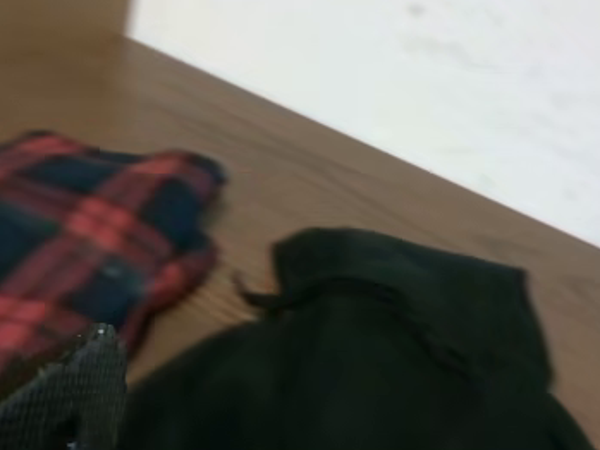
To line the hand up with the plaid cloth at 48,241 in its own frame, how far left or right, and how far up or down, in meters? You'd move 0.169 m left and 0.094 m down.
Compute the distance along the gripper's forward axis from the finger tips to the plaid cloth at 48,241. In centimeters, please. I'd say 16.6 cm.
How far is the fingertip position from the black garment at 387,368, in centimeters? Close to 21.3 cm.
